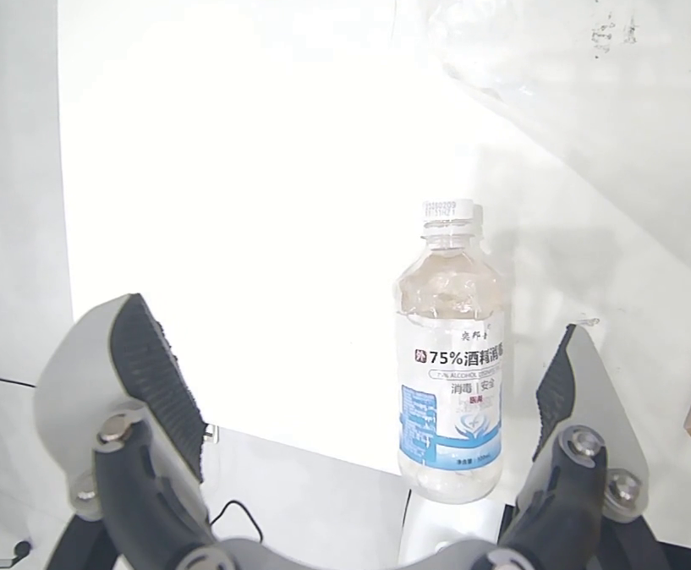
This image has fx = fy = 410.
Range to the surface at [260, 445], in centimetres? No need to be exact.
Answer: That's 111 cm.
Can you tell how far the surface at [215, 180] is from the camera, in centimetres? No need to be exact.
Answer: About 31 cm from the camera.
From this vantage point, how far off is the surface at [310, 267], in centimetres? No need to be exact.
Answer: That's 30 cm.
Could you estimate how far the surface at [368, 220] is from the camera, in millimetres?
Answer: It's roughly 281 mm from the lens.
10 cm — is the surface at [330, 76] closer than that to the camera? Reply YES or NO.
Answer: NO
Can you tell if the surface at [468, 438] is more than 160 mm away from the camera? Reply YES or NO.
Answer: YES
